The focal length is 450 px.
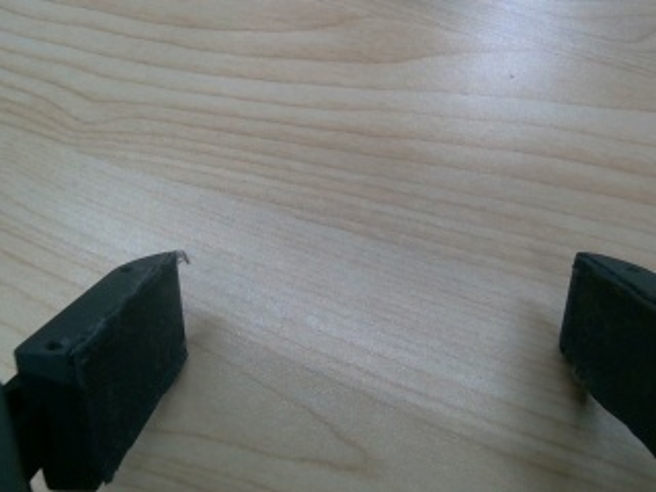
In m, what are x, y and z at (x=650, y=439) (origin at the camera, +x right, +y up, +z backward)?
(0.051, -0.031, -0.069)

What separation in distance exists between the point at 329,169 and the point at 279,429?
2.80 inches

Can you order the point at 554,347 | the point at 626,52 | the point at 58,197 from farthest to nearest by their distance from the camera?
the point at 626,52, the point at 58,197, the point at 554,347

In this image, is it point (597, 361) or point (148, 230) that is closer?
point (597, 361)

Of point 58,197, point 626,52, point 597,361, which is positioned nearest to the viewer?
point 597,361

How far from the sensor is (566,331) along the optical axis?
97mm

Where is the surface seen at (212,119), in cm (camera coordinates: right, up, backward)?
(-3.6, 3.9, -14.0)

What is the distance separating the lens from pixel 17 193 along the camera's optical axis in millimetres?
129

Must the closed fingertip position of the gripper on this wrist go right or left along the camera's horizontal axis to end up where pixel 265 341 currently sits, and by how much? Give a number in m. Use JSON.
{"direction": "left", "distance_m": 0.025}

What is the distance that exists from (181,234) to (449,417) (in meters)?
0.08

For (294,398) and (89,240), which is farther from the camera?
(89,240)

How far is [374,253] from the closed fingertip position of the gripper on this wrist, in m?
0.008

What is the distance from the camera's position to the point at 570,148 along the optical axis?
0.13 m

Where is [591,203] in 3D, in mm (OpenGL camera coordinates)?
(73, 12, -122)

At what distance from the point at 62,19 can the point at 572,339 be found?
196mm

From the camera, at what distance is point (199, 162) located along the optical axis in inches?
5.19

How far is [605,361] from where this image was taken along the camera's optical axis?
78 mm

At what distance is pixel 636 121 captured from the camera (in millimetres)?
135

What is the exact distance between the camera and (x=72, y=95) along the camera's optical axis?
0.15 metres

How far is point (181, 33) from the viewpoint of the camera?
0.524 feet

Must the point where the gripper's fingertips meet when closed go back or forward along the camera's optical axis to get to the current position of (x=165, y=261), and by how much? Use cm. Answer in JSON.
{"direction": "back", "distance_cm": 2.8}

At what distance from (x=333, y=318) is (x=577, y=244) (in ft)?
0.22

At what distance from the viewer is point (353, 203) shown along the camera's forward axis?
0.406 ft

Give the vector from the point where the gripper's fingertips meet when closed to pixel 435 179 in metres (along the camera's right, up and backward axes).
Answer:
(0.020, 0.028, -0.015)

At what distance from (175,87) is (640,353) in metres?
0.14

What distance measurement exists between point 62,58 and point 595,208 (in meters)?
0.18

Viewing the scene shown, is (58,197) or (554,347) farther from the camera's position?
(58,197)
